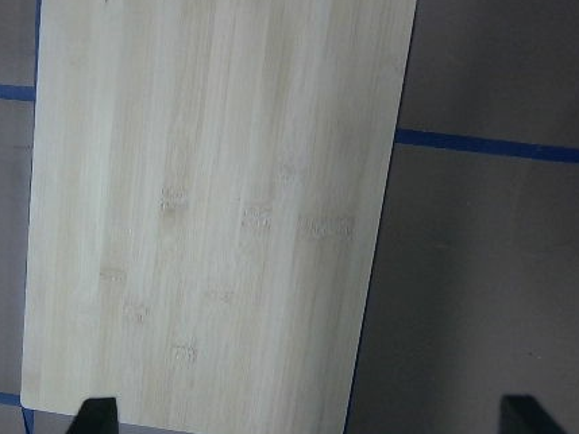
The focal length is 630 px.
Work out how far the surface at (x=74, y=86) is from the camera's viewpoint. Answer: around 41.2 cm
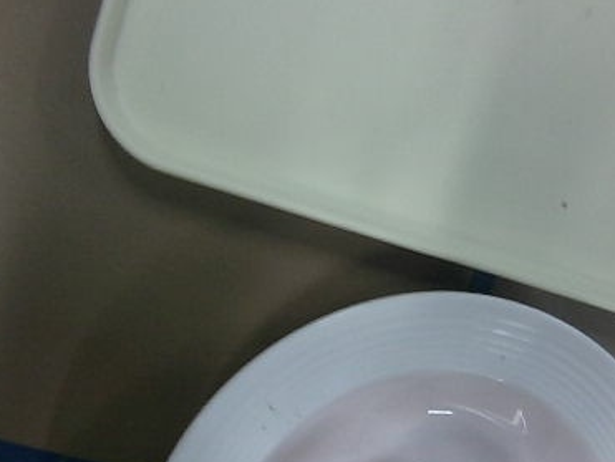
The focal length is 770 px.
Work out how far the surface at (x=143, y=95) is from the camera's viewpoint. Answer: around 28.1 cm
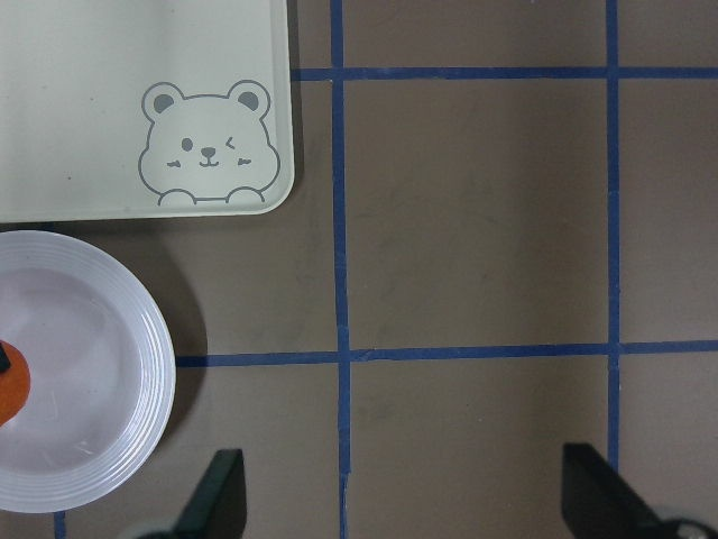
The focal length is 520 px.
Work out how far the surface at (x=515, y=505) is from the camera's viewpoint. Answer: around 46.4 cm
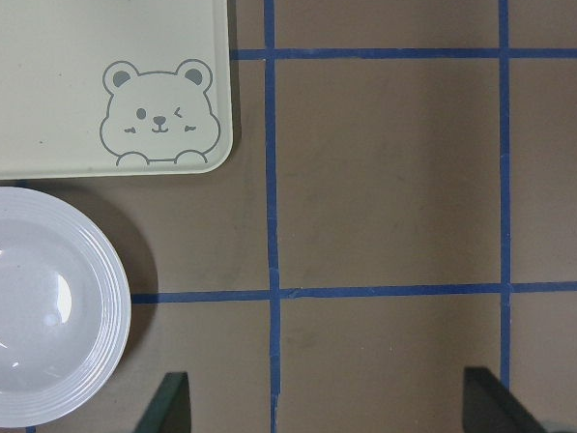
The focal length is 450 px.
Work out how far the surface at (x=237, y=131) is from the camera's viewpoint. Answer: around 44.5 cm
